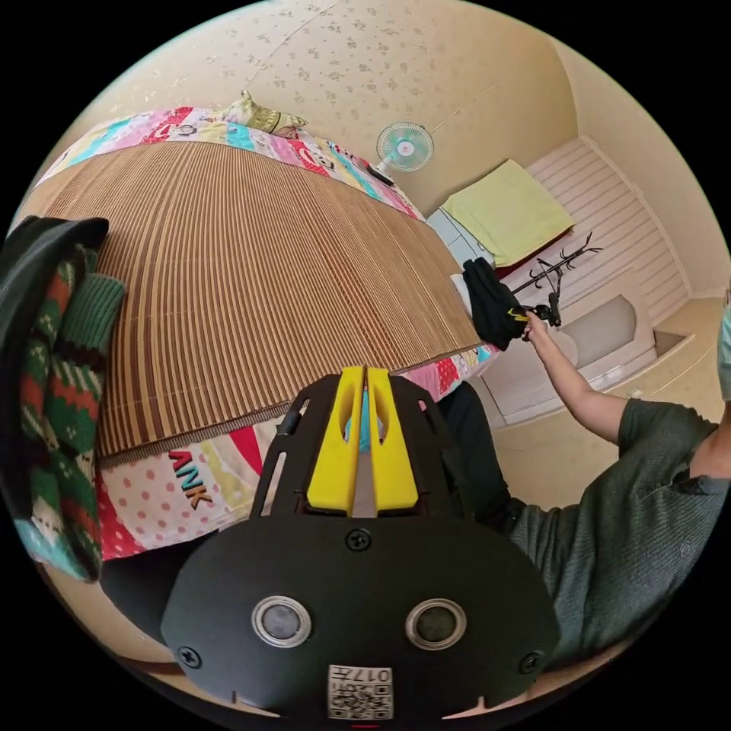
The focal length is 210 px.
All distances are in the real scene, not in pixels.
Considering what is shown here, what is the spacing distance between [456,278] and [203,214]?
39.65 inches

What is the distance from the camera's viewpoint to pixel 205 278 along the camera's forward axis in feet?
0.753

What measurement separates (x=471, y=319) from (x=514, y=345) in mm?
1607

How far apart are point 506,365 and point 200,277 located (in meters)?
2.584

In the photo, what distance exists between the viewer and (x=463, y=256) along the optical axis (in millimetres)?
1878

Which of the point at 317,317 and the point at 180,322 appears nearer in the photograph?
the point at 180,322

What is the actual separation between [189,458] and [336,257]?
1.491ft

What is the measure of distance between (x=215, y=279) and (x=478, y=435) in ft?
2.148

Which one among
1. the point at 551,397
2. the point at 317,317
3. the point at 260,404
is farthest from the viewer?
the point at 551,397

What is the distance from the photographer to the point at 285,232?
0.372 meters

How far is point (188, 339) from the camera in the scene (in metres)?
0.194

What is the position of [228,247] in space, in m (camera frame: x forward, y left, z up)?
(0.268, 0.226, 0.203)

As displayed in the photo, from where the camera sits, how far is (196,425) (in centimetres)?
17.3

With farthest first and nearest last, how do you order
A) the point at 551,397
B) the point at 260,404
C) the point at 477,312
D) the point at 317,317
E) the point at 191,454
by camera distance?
the point at 551,397 > the point at 477,312 > the point at 317,317 > the point at 260,404 > the point at 191,454

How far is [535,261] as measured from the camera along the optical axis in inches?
65.24

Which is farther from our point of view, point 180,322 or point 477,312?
point 477,312

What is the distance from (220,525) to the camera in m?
0.167

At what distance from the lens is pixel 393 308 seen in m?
0.490

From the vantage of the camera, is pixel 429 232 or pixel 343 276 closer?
pixel 343 276

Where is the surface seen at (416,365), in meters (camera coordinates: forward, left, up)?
(0.451, -0.104, 0.016)

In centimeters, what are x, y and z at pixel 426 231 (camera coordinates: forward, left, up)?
(106.8, -34.7, 82.6)

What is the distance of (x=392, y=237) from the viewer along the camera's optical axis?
705 mm

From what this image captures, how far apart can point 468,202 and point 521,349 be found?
166.8 centimetres
